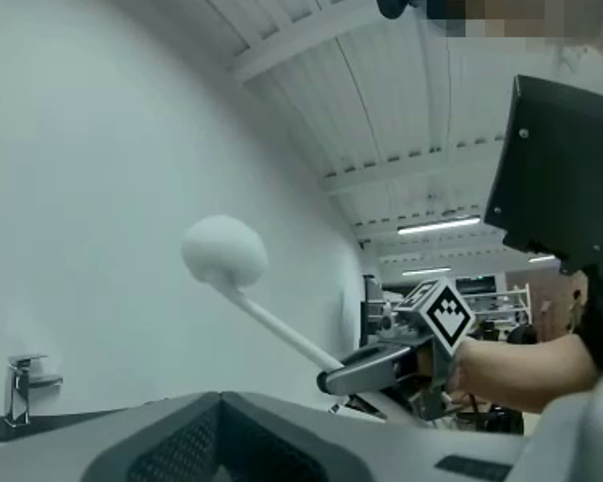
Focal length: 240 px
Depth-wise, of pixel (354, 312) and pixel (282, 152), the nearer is pixel (282, 152).
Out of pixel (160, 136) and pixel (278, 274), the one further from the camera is pixel (278, 274).
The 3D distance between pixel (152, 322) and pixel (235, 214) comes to 0.8 m.
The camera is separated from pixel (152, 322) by 0.8 m.
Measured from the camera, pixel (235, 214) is 1.4 m away.
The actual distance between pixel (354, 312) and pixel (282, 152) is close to 2.9 m.
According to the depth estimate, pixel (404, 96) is 2.3 m from the camera.
